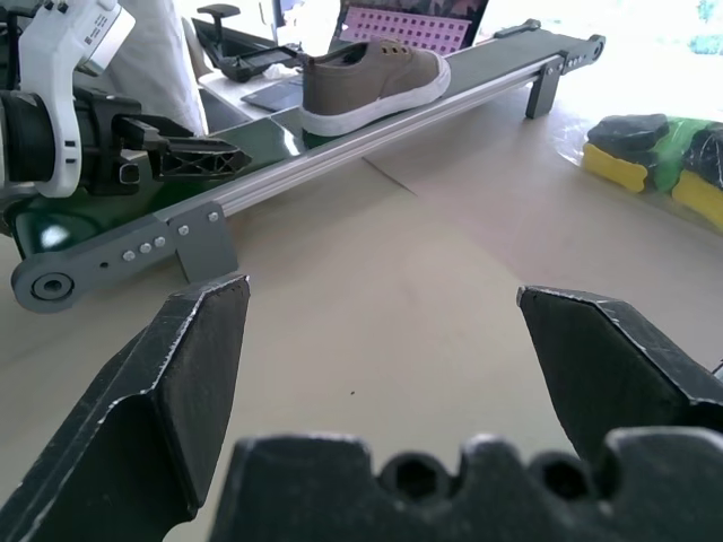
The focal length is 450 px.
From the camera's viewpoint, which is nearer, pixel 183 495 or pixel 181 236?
pixel 183 495

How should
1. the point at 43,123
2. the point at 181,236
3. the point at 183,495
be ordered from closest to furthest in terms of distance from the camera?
the point at 183,495, the point at 43,123, the point at 181,236

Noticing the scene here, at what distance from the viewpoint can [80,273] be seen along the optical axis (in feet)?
0.887

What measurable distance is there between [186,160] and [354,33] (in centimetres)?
79.2

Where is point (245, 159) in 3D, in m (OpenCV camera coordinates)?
(-0.082, -0.082, 0.331)

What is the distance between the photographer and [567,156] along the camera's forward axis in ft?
1.591

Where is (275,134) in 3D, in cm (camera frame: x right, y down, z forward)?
(-7.0, -11.7, 38.7)

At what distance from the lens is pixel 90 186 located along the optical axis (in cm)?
27.3

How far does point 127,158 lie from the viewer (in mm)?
301

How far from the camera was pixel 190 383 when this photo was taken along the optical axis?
0.217ft

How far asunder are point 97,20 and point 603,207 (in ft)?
1.390

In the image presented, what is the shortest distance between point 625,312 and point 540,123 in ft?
1.813

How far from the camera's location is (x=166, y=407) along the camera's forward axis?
0.193 ft

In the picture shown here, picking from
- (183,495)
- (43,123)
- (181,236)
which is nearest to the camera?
(183,495)

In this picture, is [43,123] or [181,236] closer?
[43,123]

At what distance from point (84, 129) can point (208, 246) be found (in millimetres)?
109

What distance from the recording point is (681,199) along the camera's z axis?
1.297ft

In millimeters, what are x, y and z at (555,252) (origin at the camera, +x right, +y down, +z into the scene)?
(169, -15, 377)

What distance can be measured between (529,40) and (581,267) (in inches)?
13.83

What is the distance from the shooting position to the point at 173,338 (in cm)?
6.6

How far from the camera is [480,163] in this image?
493 mm

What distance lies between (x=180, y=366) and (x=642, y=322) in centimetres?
7.2

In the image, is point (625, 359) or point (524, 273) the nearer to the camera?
point (625, 359)
